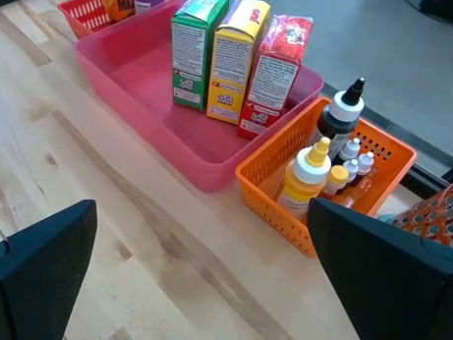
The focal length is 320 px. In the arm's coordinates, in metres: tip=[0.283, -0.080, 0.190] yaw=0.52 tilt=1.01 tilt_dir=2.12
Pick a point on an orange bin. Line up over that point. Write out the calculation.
Orange bin: at (276, 215)
Where the gripper would land: (203, 328)
Offset right in the image ≈ 0.070 m
Offset up in the image ≈ 0.088 m
Image right, in the arm's axes = (cos(yaw), sin(yaw)) = (cos(0.52), sin(0.52)) = (0.868, 0.497)
Image up, in the arm's axes = (-sin(yaw), cos(yaw)) = (-0.497, 0.868)
Move = offset right · image right + offset up · image up = 0.070 · (0.868, 0.497) + 0.088 · (-0.497, 0.868) = (0.017, 0.111) m
Target = tip + move = (0.283, -0.080) + (0.017, 0.111) = (0.300, 0.031) m
Distance to move = √(0.017² + 0.111²) = 0.112 m
Lined up to begin with (within 0.02 m)? 0.112 ≥ 0.02, so no
